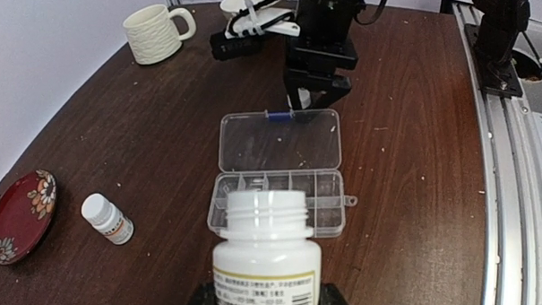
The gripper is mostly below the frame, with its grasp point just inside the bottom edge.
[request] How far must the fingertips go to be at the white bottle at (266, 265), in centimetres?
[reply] Roughly 2.8 centimetres.
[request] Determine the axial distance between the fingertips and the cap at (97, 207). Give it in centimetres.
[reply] Roughly 14.5 centimetres.
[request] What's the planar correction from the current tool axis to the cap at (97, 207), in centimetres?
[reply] Left by 16.4 centimetres; down by 7.7 centimetres.
